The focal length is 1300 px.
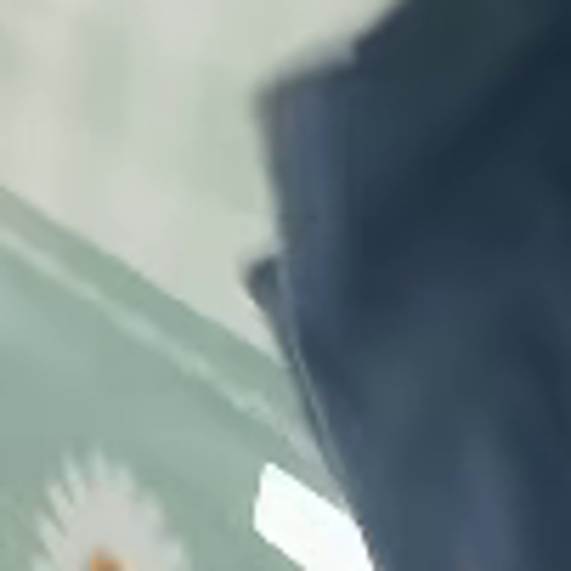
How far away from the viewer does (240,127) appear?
414 millimetres

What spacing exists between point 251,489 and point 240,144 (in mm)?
114

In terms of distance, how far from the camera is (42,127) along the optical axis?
0.514 metres

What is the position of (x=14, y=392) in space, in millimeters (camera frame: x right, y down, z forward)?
(-117, 46, 557)

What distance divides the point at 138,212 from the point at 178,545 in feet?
0.400

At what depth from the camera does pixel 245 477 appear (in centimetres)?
43.1

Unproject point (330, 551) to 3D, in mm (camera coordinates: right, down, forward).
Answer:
(14, 83, 401)

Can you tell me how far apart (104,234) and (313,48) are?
0.137m

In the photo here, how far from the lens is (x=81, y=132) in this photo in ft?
1.607

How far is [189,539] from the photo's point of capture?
0.462m

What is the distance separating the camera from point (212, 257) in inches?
17.07

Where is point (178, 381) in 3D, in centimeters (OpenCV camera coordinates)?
(-3.8, 3.4, 45.7)

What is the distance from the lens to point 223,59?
41.6cm

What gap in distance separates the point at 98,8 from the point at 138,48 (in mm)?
28

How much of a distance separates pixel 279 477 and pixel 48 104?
184mm

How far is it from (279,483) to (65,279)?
0.145 metres

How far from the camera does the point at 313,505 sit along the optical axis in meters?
0.405

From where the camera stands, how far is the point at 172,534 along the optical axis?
46.9cm
